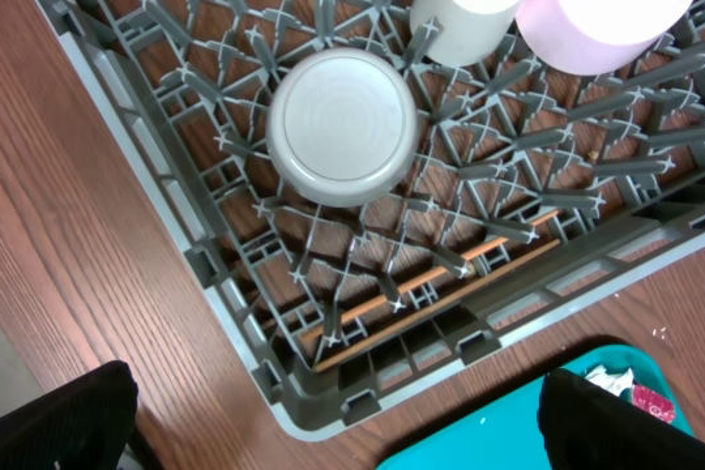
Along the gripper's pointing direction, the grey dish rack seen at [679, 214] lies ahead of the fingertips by 9.1 inches.
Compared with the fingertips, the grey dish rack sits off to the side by 10.4 inches to the right.
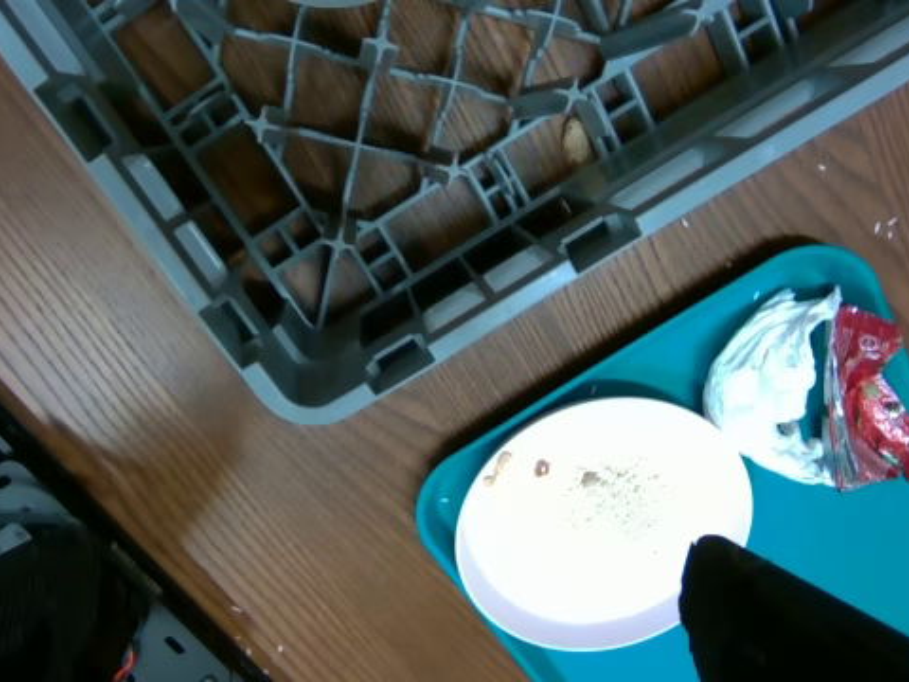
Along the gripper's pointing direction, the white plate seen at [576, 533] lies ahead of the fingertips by 9.2 inches.
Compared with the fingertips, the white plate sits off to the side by 4.7 inches to the right.
